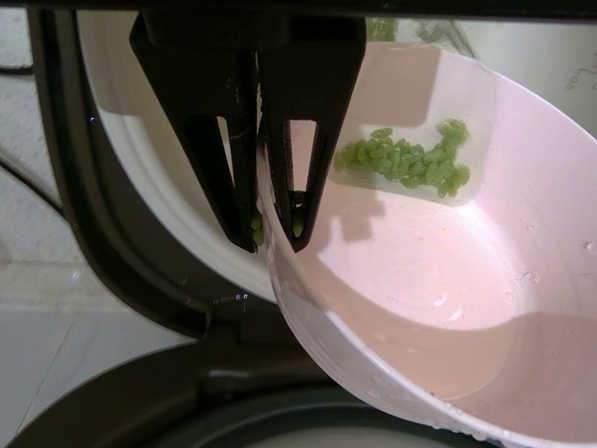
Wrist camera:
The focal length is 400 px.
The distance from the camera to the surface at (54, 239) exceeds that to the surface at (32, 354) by 58 mm.
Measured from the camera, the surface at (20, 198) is 344 mm away.
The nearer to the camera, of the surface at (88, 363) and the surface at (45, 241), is the surface at (88, 363).
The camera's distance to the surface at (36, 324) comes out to 333 mm.
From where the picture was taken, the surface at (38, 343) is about 319 mm away.
